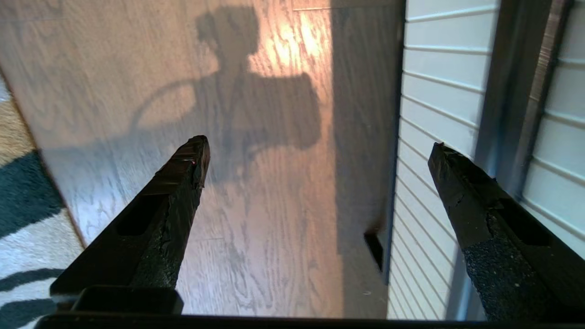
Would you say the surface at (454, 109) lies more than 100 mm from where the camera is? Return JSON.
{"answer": true}

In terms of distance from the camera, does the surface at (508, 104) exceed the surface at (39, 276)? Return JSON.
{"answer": false}

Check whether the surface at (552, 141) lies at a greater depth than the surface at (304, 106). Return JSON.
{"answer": false}

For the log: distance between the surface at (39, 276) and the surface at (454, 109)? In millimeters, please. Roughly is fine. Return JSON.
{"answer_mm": 609}

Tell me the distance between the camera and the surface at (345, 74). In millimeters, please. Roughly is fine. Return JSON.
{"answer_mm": 382}

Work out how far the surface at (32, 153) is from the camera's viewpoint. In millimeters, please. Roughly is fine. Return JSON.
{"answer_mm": 388}

